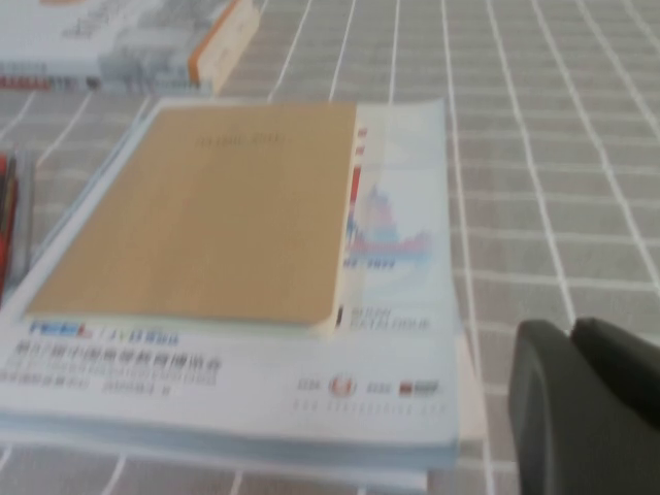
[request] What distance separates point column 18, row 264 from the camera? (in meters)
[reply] The depth is 0.335 m.
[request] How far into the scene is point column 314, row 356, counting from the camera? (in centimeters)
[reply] Depth: 27.1 cm.
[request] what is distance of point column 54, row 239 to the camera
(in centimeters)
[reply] Looks like 36.1 cm.
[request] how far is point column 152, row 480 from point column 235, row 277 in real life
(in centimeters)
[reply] Roughly 9.6 cm in a straight line.
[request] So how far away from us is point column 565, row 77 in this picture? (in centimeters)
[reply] About 49.3 cm.
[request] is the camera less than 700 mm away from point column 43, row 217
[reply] Yes
